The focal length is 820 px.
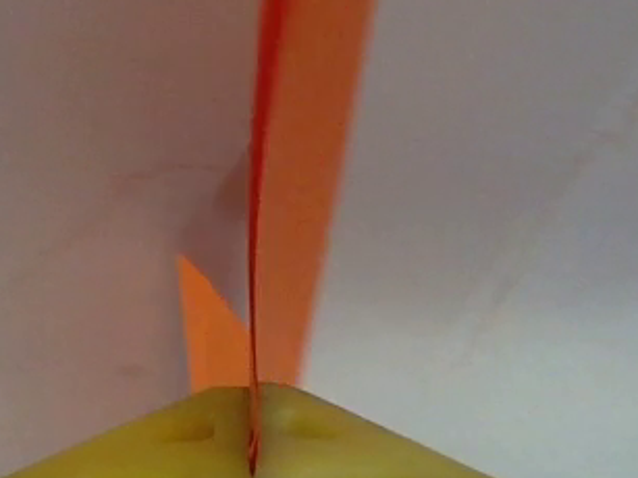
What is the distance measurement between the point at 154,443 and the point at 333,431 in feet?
0.057

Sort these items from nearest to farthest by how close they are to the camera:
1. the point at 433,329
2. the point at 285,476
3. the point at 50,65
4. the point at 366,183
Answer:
1. the point at 285,476
2. the point at 50,65
3. the point at 366,183
4. the point at 433,329

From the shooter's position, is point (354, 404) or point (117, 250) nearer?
point (117, 250)

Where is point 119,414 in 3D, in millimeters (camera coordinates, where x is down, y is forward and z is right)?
(36, 171, -41)

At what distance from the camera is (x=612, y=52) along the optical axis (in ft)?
0.704

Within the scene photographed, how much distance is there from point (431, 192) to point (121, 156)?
77 mm

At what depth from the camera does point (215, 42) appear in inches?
6.19

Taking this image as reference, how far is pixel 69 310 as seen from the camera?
0.158m

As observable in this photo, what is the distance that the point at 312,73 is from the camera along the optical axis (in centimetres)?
17.1

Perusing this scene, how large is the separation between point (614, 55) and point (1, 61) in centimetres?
15.5

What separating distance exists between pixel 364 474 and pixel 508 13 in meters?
0.146

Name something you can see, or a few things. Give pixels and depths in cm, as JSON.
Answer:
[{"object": "orange paper", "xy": [321, 57], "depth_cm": 17.1}]

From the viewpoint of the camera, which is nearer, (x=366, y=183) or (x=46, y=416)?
(x=46, y=416)

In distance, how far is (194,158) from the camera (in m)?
0.162

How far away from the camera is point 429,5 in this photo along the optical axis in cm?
18.1

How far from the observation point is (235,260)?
6.86 inches

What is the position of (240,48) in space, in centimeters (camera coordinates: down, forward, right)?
(-3.8, 16.0, -1.6)

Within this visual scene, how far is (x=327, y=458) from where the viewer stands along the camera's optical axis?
77 millimetres
